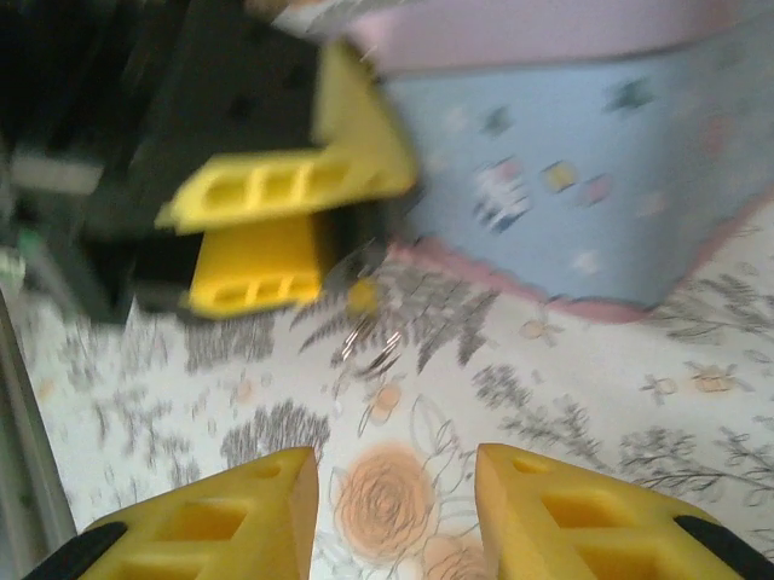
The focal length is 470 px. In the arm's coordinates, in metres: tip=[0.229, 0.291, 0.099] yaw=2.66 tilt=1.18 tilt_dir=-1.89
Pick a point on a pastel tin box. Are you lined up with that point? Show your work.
Pastel tin box: pixel (593, 133)
Spot straight below the gripper: (492, 554)
Offset right in the image ≈ 0.054 m
Offset up in the image ≈ 0.051 m
Image right, in the arm's axes = (cos(yaw), sin(yaw)) = (cos(2.66), sin(2.66)) = (-0.886, 0.463)
Image up, in the arm's axes = (-sin(yaw), cos(yaw)) = (-0.463, -0.886)
Move = offset right × image right + offset up × image up = 0.054 × (-0.886, 0.463) + 0.051 × (-0.463, -0.886) = (-0.071, -0.020) m
Goal = tip + move = (0.229, 0.291) + (-0.071, -0.020) = (0.158, 0.271) m
Length of the move = √((-0.071)² + (-0.020)²) = 0.074 m
Lined up (within 0.02 m)? 0.074 ≥ 0.02, so no
